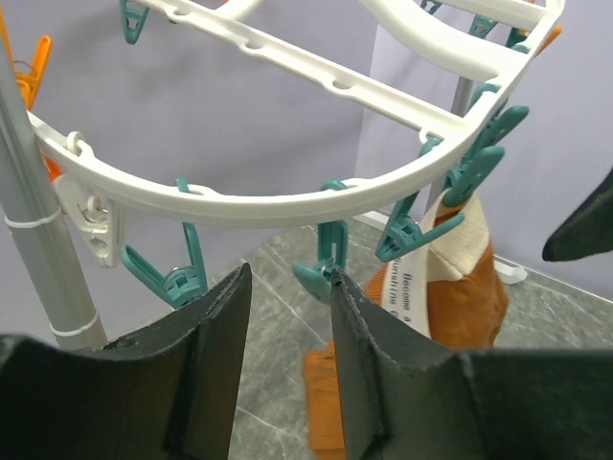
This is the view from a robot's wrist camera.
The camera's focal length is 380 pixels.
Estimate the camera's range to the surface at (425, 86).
About 28.8 inches.
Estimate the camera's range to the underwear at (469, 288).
About 10.2 inches.
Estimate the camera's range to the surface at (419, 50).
About 9.3 inches.
